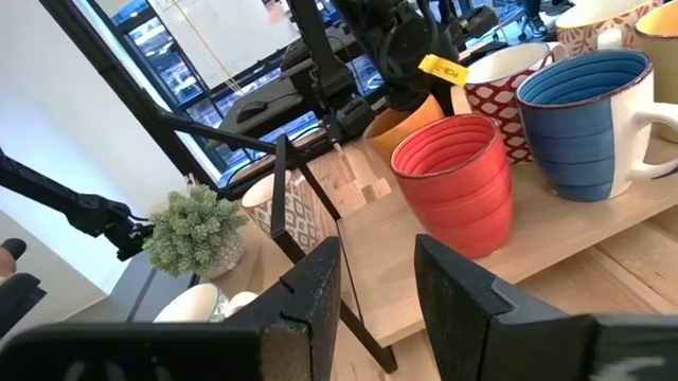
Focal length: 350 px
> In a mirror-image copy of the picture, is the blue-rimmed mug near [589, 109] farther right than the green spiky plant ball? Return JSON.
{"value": "no"}
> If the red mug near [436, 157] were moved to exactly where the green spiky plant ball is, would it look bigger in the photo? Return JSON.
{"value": "no"}
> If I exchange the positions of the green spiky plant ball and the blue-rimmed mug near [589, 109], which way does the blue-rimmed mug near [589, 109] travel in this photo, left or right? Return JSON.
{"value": "left"}
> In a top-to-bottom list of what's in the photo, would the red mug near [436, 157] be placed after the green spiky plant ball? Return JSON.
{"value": "no"}
